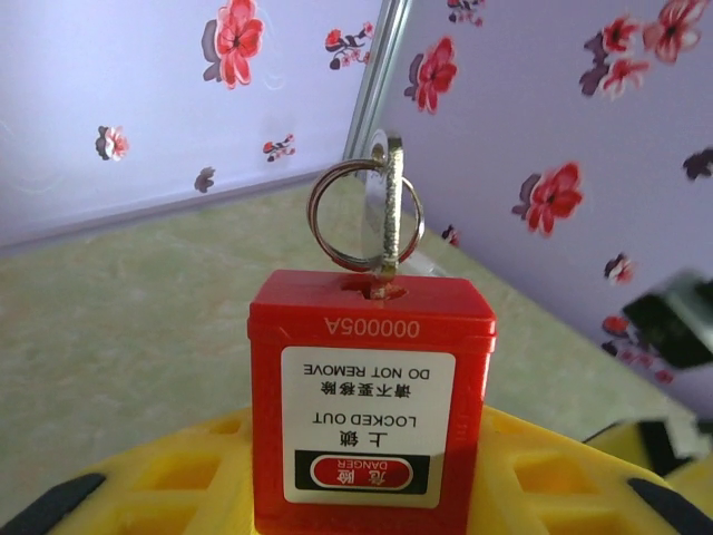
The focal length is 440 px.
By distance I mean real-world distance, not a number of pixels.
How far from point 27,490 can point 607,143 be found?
709 millimetres

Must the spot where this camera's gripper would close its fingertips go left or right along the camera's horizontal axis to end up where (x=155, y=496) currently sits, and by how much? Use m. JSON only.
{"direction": "left", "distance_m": 0.028}

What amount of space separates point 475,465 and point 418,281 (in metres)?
0.033

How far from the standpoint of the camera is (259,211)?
663mm

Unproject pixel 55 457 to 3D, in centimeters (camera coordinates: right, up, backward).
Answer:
(-23.0, -14.5, -33.1)

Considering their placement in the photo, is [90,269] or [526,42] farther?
[526,42]

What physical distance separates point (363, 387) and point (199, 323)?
434mm

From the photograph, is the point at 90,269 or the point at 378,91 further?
the point at 378,91

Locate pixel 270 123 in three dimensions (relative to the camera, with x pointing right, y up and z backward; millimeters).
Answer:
(-134, 223, -678)

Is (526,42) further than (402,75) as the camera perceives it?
No

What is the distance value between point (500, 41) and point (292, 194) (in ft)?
1.277

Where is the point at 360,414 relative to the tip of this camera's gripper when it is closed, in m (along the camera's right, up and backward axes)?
(0.000, 0.006, 0.025)

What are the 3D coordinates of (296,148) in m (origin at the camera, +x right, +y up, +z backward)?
(-0.103, 0.203, -0.753)

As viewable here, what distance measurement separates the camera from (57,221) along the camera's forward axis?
0.525m

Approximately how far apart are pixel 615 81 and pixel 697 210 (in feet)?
0.625

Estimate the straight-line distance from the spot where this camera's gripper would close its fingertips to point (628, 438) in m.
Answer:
0.211

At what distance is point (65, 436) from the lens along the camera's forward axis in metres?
0.344

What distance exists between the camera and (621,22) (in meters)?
0.532

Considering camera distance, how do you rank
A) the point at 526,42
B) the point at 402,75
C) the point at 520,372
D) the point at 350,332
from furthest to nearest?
the point at 402,75 > the point at 526,42 > the point at 520,372 > the point at 350,332

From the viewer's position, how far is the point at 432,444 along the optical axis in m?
0.071

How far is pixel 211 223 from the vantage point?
0.610 metres

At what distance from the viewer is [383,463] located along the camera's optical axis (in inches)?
2.83

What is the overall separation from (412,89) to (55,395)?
2.175 feet

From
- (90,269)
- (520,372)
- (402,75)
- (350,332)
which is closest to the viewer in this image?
(350,332)

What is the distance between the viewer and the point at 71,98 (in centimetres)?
46.5

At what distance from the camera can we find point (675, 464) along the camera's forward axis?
0.741ft

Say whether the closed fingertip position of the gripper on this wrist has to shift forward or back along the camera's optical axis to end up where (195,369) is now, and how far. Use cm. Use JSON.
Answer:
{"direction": "forward", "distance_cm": 32.8}
